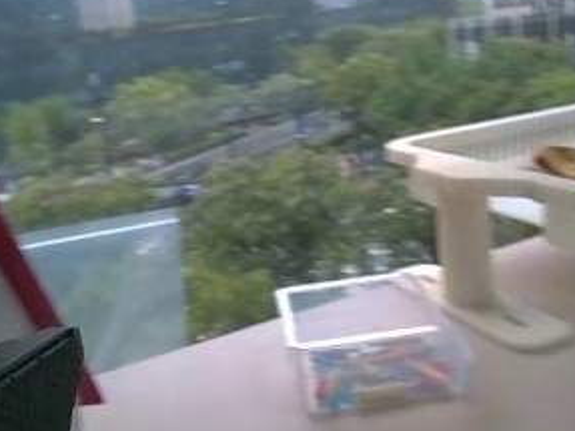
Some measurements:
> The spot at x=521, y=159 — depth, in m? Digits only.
0.579
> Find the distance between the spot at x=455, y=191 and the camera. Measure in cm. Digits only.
48.7
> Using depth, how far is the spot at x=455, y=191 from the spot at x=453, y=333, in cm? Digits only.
10.1
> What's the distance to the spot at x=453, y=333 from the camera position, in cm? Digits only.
42.4
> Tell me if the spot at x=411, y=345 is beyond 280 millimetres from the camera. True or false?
true
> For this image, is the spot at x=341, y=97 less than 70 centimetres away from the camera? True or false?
false
